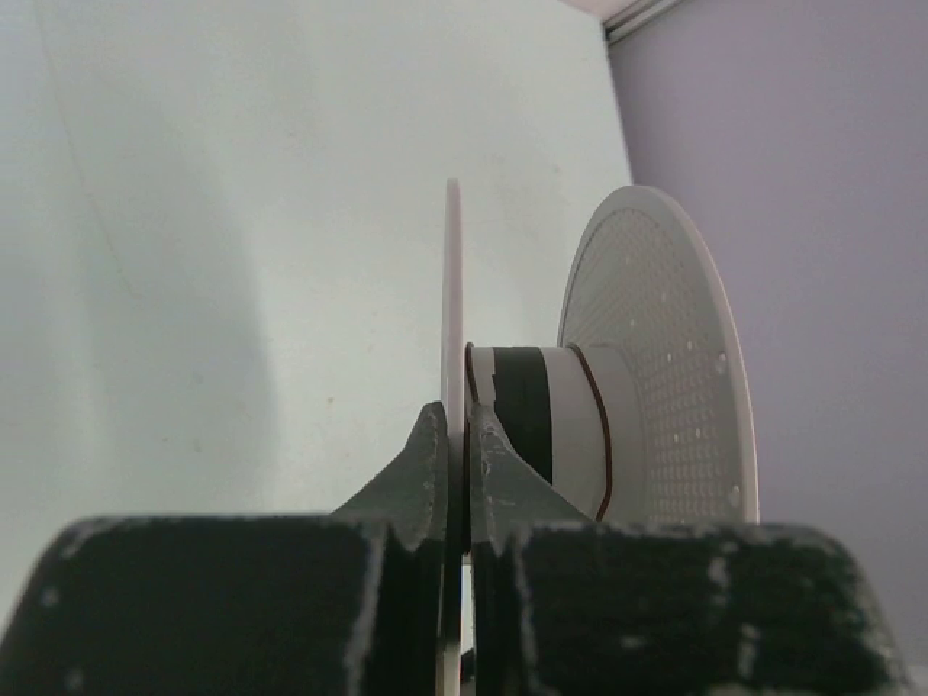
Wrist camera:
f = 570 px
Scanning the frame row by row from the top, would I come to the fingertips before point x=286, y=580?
Yes.
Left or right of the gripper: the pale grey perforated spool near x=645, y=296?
Looks like right.
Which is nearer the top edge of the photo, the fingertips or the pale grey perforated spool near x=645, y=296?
The pale grey perforated spool near x=645, y=296 is closer to the top edge than the fingertips.
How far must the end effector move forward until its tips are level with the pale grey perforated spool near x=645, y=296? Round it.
About 0.05 m along the axis.
